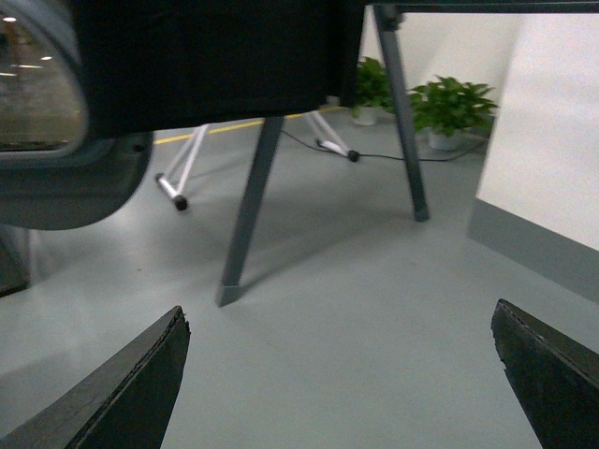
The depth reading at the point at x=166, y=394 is 88 millimeters.
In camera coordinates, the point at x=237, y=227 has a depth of 837 millimeters.
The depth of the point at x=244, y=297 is 883 millimeters.
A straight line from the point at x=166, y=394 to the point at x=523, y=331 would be 86 millimeters long.
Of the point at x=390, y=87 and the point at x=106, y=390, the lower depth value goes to the point at x=106, y=390.
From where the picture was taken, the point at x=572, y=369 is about 74 millimeters away.
